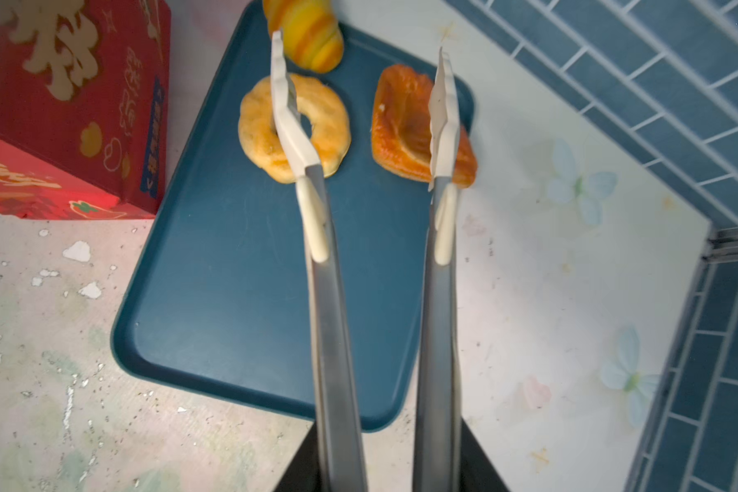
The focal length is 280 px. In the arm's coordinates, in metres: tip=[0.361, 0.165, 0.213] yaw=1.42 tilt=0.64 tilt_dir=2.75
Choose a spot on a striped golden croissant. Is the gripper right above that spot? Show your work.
Striped golden croissant: at (305, 19)
Spot straight below the gripper: (381, 418)
Error right in the image ≈ -0.049 m
Error up in the image ≈ 0.286 m
Image right, in the arm's axes = (cos(yaw), sin(yaw)) = (cos(1.42), sin(1.42)) = (0.150, 0.989)
Image up, in the arm's axes = (-sin(yaw), cos(yaw)) = (-0.989, 0.150)
Move = error right × image right + error up × image up = -0.049 × (0.150, 0.989) + 0.286 × (-0.989, 0.150) = (-0.290, -0.006) m
New position = tip + move = (0.361, 0.165) + (-0.290, -0.006) = (0.071, 0.159) m
Length of the move = √((-0.290)² + (-0.006)²) = 0.290 m
Lined up (within 0.02 m)? 0.290 ≥ 0.02, so no
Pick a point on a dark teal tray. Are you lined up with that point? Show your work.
Dark teal tray: at (211, 330)
Spot straight below the gripper: (381, 418)
Error right in the image ≈ -0.127 m
Error up in the image ≈ 0.013 m
Image right, in the arm's axes = (cos(yaw), sin(yaw)) = (cos(1.42), sin(1.42)) = (0.150, 0.989)
Image up, in the arm's axes = (-sin(yaw), cos(yaw)) = (-0.989, 0.150)
Move = error right × image right + error up × image up = -0.127 × (0.150, 0.989) + 0.013 × (-0.989, 0.150) = (-0.032, -0.124) m
New position = tip + move = (0.361, 0.165) + (-0.032, -0.124) = (0.329, 0.041) m
Length of the move = √((-0.032)² + (-0.124)²) = 0.128 m
Lined up (within 0.02 m)? 0.128 ≥ 0.02, so no
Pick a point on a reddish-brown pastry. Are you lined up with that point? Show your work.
Reddish-brown pastry: at (401, 114)
Spot straight below the gripper: (381, 418)
Error right in the image ≈ 0.048 m
Error up in the image ≈ 0.216 m
Image right, in the arm's axes = (cos(yaw), sin(yaw)) = (cos(1.42), sin(1.42)) = (0.150, 0.989)
Image up, in the arm's axes = (-sin(yaw), cos(yaw)) = (-0.989, 0.150)
Move = error right × image right + error up × image up = 0.048 × (0.150, 0.989) + 0.216 × (-0.989, 0.150) = (-0.206, 0.080) m
New position = tip + move = (0.361, 0.165) + (-0.206, 0.080) = (0.155, 0.245) m
Length of the move = √((-0.206)² + 0.080²) = 0.221 m
Lined up (within 0.02 m)? 0.221 ≥ 0.02, so no
